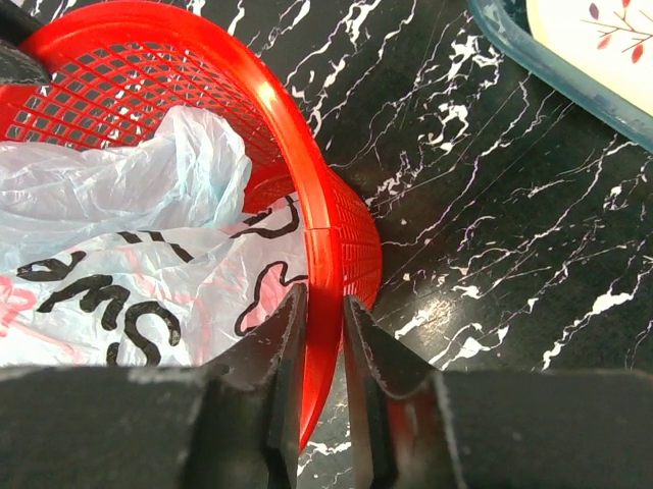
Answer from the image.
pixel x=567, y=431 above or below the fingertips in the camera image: below
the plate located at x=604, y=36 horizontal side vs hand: right
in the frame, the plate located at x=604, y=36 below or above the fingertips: above
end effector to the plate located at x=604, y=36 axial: 22 centimeters
